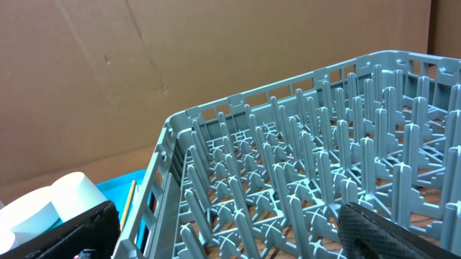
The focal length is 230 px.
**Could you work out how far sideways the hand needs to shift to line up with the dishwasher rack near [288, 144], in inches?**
4.2 right

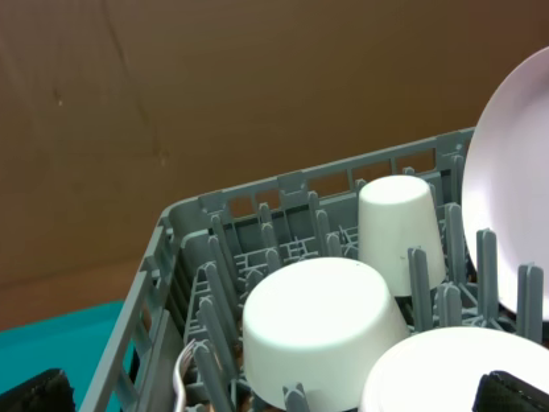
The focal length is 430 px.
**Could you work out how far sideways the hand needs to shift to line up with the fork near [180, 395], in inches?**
2.8 left

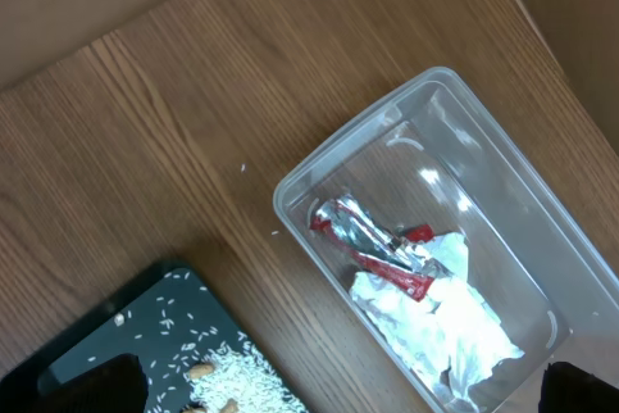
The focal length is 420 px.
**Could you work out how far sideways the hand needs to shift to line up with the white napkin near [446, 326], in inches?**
3.8 right

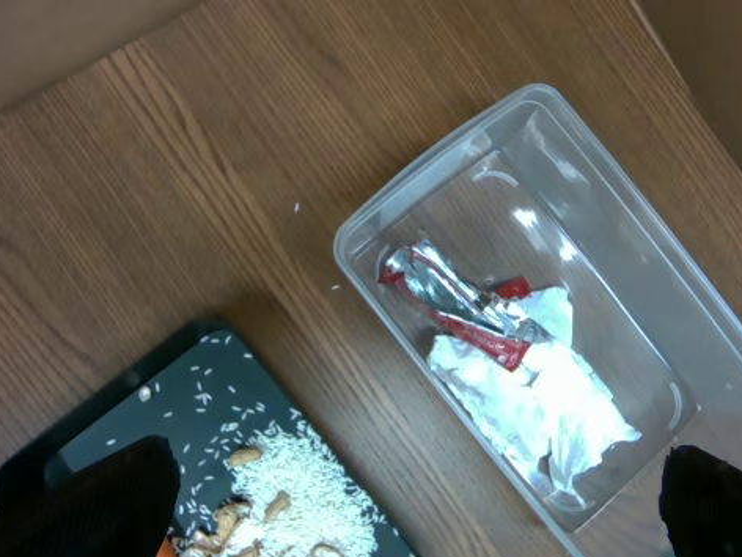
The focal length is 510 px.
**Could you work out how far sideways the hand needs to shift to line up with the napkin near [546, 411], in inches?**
3.8 right

